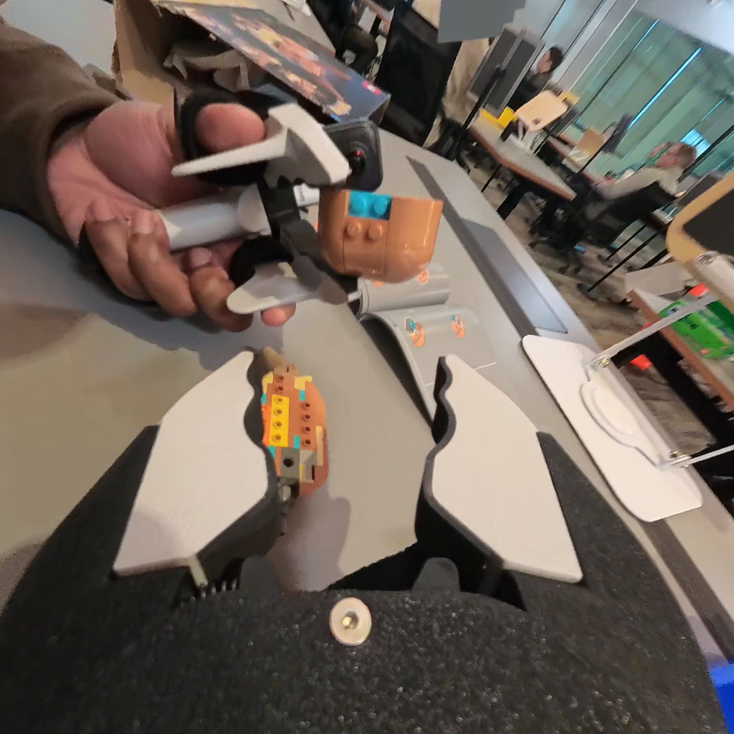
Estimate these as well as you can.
The estimated depth of the grey table @ (47, 411) from the camera is 162mm.
Going straight from the white base plate @ (601, 420) to the printed lid @ (250, 37) covers 605mm.
The estimated depth of the white base plate @ (601, 420) from the camera is 397mm.
The spot at pixel (733, 60) sits deeper in the scene than the printed lid @ (250, 37), by 4232mm.
The distance from the grey table @ (47, 411) to the grey bracket @ (412, 316) is 258mm.
Along the camera's viewing axis, the grey bracket @ (412, 316) is 317mm out.
